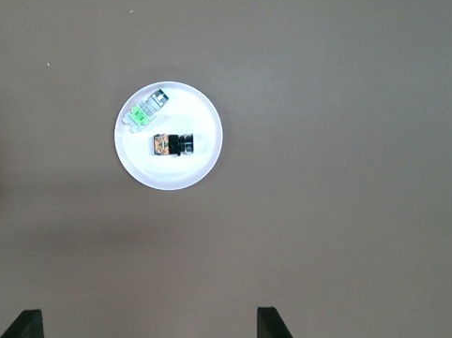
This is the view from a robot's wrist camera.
Operator: Would you mind estimating how wide the pink plate near (180, 174) is? Roughly is fine.
Robot: around 19 cm
